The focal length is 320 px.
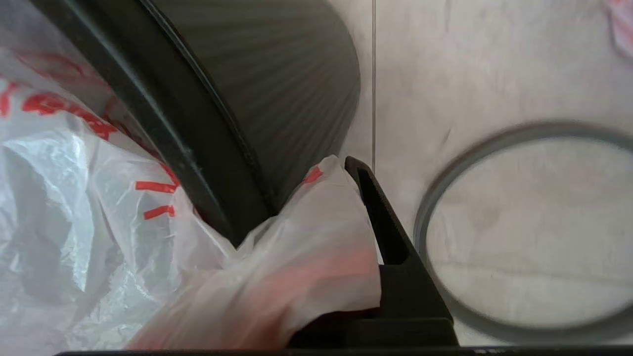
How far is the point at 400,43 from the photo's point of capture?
0.277m

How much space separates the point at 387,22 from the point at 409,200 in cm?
17.1

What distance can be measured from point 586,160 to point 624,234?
0.082 metres

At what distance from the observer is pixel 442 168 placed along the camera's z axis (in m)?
0.306

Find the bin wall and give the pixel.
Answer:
[277,99]

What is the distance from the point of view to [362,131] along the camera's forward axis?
31.7cm

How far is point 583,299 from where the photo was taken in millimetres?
315

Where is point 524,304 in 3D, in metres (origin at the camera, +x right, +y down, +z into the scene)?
(0.222, 0.136, 0.335)

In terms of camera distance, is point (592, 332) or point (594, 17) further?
point (592, 332)

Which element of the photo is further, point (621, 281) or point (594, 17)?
point (621, 281)

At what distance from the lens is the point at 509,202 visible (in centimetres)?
30.2

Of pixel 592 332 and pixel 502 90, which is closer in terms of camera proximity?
pixel 502 90

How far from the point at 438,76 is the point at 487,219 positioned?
0.494 ft

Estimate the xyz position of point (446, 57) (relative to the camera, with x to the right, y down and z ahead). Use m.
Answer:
(0.110, -0.105, 0.270)

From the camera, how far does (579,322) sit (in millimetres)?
325

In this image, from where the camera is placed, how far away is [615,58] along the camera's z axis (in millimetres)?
239

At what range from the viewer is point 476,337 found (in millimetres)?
364

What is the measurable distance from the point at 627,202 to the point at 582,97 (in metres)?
0.106
